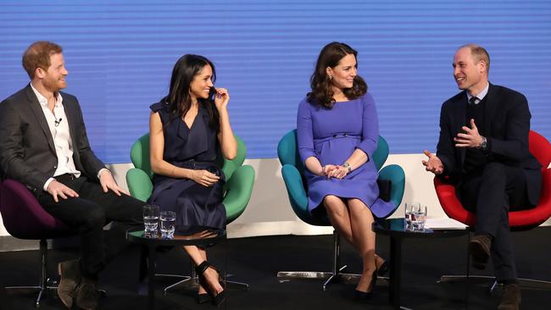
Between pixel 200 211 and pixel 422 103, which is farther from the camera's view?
pixel 422 103

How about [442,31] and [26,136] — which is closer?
[26,136]

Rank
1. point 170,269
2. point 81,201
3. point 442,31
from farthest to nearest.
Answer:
point 442,31
point 170,269
point 81,201

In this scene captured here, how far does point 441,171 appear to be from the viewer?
10.5 m

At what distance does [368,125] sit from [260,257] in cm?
175

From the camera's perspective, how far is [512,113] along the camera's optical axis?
1020cm

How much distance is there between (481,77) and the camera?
10.4 m

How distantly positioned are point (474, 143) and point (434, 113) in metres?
4.27

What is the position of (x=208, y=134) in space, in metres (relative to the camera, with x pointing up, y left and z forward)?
(0.12, 0.39, 10.63)

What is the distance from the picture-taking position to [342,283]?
10.7 meters

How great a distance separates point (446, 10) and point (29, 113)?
16.4ft

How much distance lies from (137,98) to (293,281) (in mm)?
2507

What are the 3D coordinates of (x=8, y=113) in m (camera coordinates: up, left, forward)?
(0.22, 1.42, 9.67)

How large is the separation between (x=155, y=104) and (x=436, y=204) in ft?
13.5

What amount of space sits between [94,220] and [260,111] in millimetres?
4276

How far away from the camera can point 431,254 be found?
493 inches

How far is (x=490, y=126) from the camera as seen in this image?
33.9 ft

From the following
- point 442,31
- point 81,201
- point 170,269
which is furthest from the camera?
point 442,31

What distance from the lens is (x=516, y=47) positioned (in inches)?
561

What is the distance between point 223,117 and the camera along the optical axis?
10.6 m

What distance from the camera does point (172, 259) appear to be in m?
12.0

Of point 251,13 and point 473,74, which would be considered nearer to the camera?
point 473,74

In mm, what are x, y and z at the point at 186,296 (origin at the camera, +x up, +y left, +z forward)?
(-782, 488, 9984)
